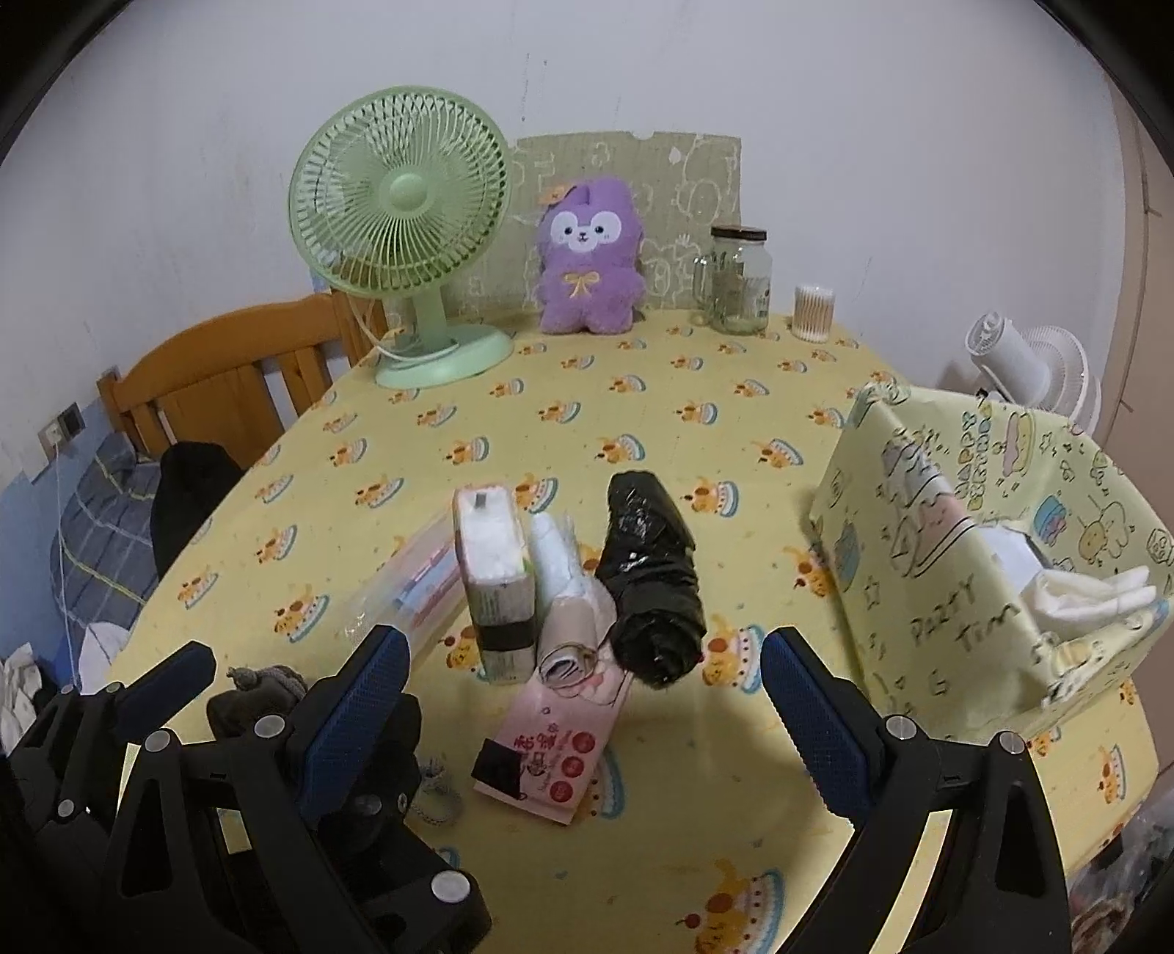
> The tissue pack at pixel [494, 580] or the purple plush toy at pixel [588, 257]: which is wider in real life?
The purple plush toy
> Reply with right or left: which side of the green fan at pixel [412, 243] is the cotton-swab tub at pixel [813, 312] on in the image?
Right
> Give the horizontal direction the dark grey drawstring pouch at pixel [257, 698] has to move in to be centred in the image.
Right
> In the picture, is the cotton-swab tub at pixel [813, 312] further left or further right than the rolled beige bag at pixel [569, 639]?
Right
